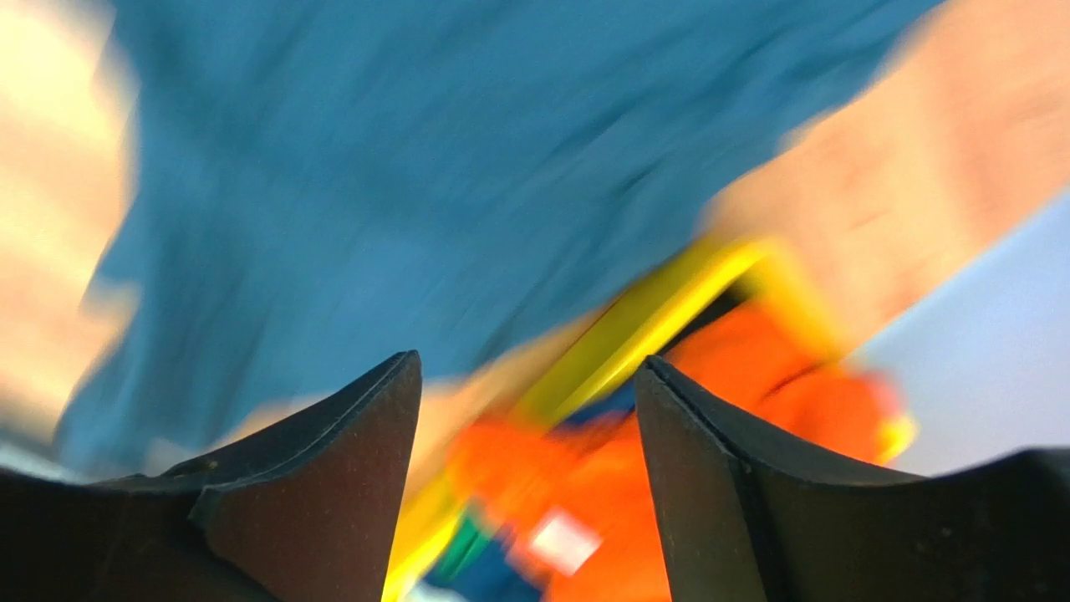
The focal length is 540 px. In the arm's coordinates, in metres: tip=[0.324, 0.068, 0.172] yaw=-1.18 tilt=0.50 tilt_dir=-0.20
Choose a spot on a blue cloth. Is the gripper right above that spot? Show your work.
Blue cloth: at (429, 165)
Where the gripper would land: (442, 203)
Error right in the picture ≈ -0.006 m
Error up in the picture ≈ 0.020 m
Picture right, in the arm's axes = (cos(yaw), sin(yaw)) = (cos(-1.18), sin(-1.18)) = (0.381, -0.925)
Picture up, in the arm's axes = (-sin(yaw), cos(yaw)) = (0.925, 0.381)
Move = error right × picture right + error up × picture up = -0.006 × (0.381, -0.925) + 0.020 × (0.925, 0.381) = (0.016, 0.013) m
Target = tip + move = (0.324, 0.068) + (0.016, 0.013) = (0.340, 0.081) m
Distance to move = √(0.016² + 0.013²) = 0.021 m
Lined up (within 0.02 m)? 0.021 ≥ 0.02, so no
